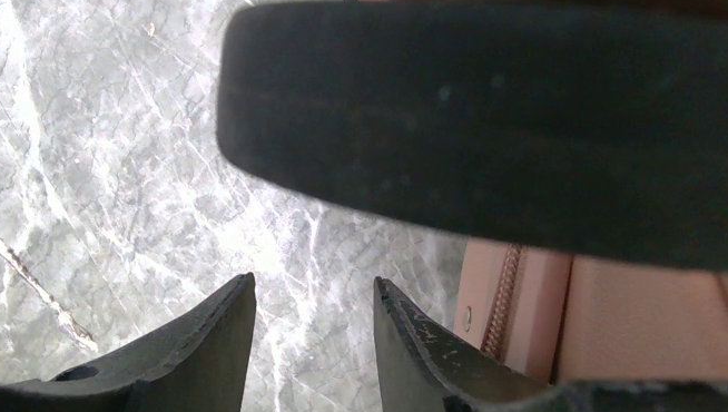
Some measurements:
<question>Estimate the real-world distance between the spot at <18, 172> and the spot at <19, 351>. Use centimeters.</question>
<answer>10.1 centimeters</answer>
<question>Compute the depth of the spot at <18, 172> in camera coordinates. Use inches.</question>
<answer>8.9 inches</answer>
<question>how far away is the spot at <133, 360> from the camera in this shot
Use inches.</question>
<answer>3.1 inches</answer>
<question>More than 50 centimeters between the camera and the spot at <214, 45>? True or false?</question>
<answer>False</answer>
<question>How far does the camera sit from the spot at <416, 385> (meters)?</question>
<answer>0.070 meters</answer>
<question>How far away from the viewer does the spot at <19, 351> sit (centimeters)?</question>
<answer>24.8 centimeters</answer>
